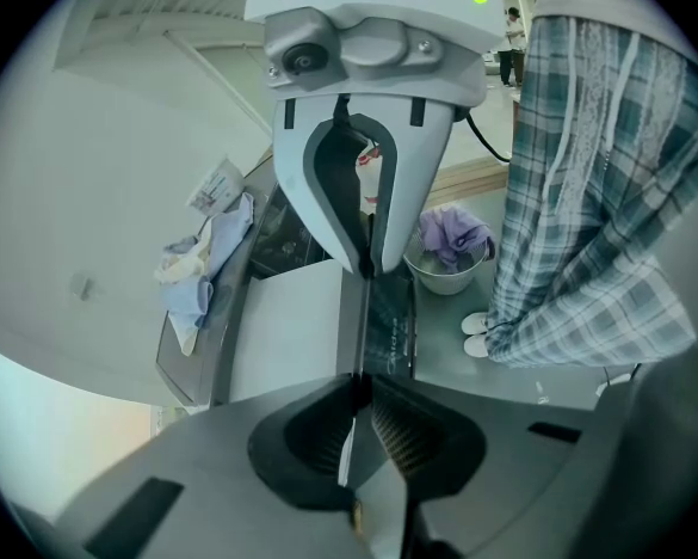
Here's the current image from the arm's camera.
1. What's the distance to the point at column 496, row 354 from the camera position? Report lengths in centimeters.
50.0
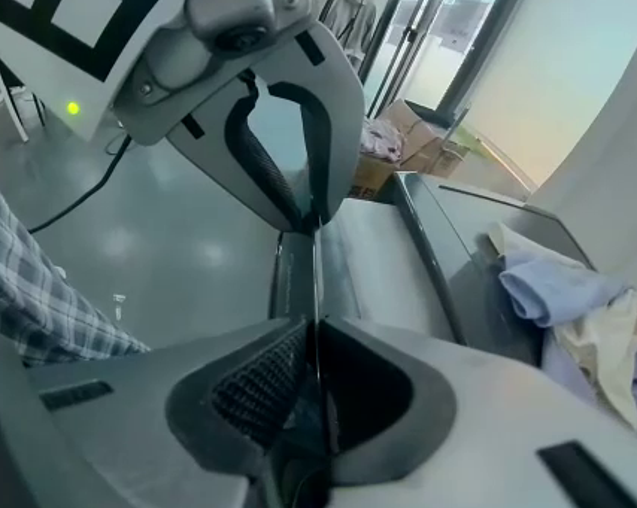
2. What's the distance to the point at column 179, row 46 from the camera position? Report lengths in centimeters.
5.3
